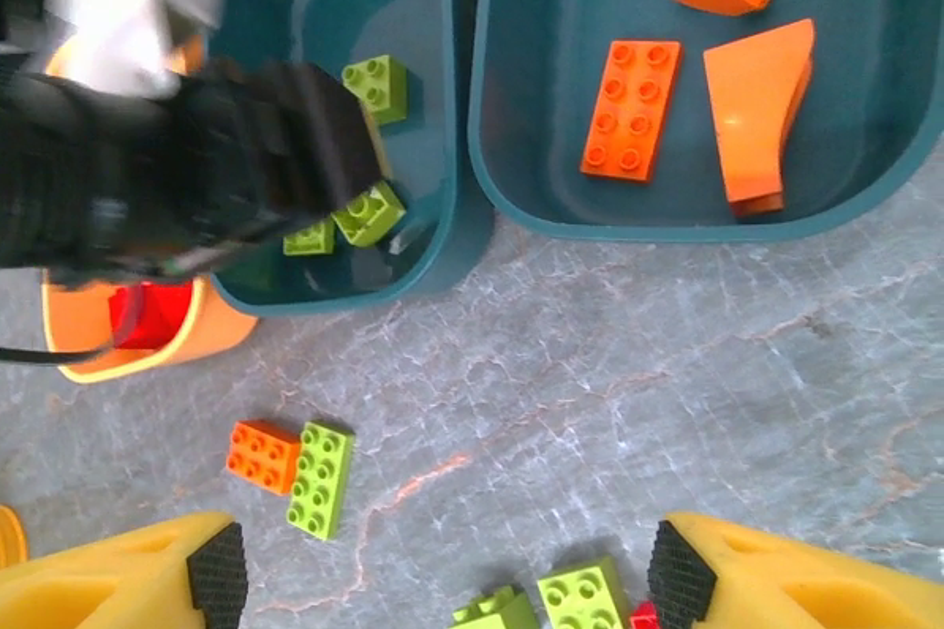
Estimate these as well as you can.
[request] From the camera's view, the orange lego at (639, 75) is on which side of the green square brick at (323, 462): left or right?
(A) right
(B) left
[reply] A
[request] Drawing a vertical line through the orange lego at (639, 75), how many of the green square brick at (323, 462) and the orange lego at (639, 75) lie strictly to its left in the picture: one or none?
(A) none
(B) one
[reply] B
